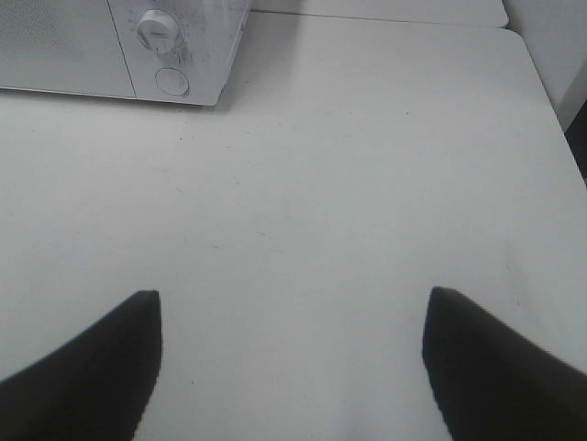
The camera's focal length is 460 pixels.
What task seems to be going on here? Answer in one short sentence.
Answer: No clear task can be made out, as the gripper is open over a bare surface.
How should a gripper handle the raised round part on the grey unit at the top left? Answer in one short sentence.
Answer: Close the fingers gently around its rim and avoid forcing it.
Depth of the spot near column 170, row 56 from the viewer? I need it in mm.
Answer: 477 millimetres.
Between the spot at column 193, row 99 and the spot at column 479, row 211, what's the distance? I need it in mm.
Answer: 330 millimetres.
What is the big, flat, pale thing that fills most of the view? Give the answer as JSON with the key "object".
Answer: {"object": "tabletop"}
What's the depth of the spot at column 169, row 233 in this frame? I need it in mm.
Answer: 430 millimetres.
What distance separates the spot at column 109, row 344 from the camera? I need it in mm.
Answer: 88 millimetres.
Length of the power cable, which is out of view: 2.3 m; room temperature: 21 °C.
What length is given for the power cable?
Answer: 2.3 m
